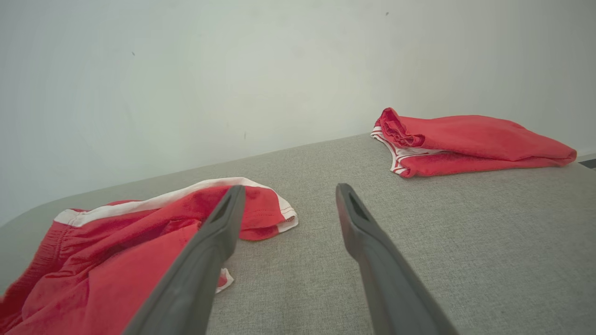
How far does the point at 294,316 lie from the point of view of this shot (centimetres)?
17.1 centimetres
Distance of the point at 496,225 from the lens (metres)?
0.200 metres
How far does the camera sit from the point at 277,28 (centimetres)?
48.3 centimetres
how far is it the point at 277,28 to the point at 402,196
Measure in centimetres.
44.9 centimetres
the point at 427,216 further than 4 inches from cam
yes
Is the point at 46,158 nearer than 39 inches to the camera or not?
yes
